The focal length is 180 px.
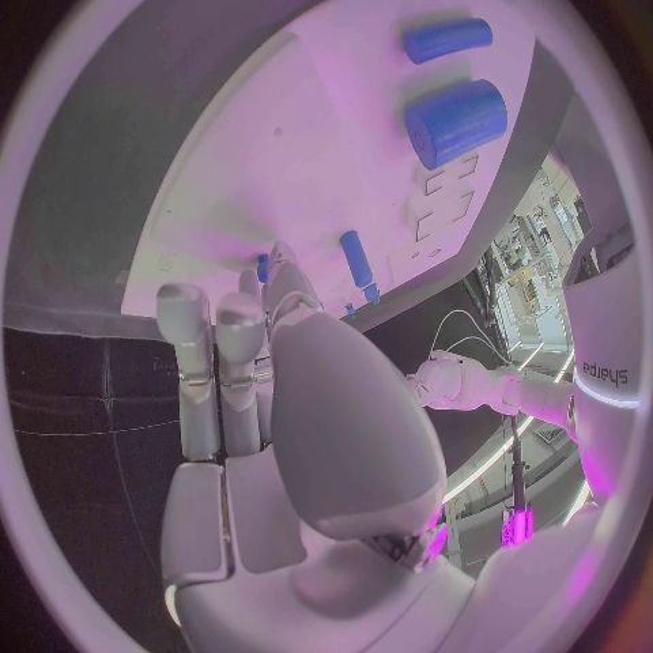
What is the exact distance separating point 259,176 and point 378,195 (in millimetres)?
98

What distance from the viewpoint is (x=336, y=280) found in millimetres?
254

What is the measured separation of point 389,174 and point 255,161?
9.9cm

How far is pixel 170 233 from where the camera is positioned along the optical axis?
95 mm

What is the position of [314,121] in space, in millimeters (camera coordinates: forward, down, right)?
(74, -86, -3)

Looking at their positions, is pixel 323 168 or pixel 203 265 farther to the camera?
pixel 203 265

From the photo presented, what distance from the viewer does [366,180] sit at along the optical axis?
0.12m

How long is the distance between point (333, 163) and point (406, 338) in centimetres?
76.3

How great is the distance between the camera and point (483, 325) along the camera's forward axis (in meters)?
0.62

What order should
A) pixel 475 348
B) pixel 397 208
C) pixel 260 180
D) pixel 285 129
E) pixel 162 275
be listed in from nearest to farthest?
1. pixel 285 129
2. pixel 260 180
3. pixel 162 275
4. pixel 397 208
5. pixel 475 348

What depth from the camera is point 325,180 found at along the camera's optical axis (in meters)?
0.11

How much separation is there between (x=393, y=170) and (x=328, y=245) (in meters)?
0.08

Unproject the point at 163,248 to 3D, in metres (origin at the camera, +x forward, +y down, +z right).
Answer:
(0.105, -0.047, -0.118)

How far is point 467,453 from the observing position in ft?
2.73

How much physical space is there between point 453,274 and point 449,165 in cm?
52.3

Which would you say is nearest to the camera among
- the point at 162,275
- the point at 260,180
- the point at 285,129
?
the point at 285,129

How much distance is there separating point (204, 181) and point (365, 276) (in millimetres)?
125

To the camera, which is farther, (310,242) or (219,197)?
(310,242)

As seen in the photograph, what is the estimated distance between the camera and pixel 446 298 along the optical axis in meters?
0.69

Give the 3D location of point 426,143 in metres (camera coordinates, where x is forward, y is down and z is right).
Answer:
(0.077, -0.086, 0.063)

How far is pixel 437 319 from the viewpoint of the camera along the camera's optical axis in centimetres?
70.7

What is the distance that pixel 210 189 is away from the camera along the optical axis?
8.5 centimetres

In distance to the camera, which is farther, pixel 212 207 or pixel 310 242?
pixel 310 242
